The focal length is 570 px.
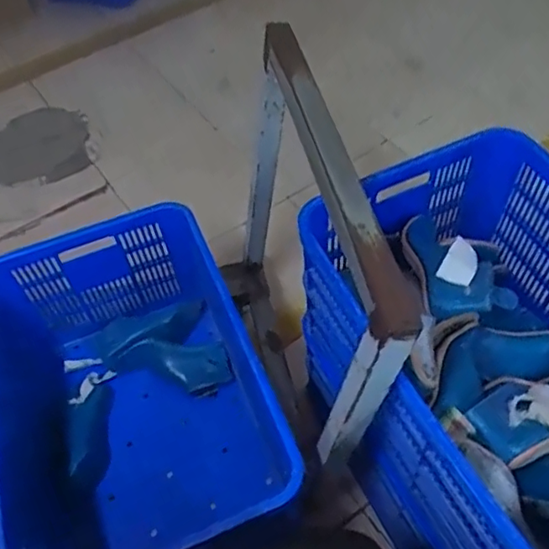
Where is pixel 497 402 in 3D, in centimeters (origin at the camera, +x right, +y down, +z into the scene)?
(31.8, 18.3, 81.9)

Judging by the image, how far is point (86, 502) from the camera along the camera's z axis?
3.507 feet

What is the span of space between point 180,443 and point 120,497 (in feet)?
0.497

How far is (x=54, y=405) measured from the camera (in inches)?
44.98

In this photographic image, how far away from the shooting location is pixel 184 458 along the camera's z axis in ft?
3.756

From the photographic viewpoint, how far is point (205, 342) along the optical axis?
1261 millimetres

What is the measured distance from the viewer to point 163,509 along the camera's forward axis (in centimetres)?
108.5

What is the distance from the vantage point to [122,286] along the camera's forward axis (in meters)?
1.298

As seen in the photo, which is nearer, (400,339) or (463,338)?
(400,339)

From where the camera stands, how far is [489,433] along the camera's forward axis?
794 mm

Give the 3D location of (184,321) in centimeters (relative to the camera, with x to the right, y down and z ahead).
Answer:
(-20.2, 10.6, 128.2)

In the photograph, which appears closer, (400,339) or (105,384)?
(400,339)

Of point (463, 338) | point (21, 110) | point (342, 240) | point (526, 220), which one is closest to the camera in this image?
point (342, 240)

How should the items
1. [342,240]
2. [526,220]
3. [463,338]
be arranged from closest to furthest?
[342,240], [463,338], [526,220]

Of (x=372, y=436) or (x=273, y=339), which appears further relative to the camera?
(x=273, y=339)

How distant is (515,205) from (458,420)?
17.06 inches

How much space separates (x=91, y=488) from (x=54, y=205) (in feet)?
3.608

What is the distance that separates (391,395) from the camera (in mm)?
792

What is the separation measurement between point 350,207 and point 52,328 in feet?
2.906

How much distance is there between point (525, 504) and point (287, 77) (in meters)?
0.716

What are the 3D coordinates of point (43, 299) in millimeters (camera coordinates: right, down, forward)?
(-490, 52, 1216)

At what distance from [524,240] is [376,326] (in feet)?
1.880

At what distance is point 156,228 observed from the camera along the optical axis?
1.158m
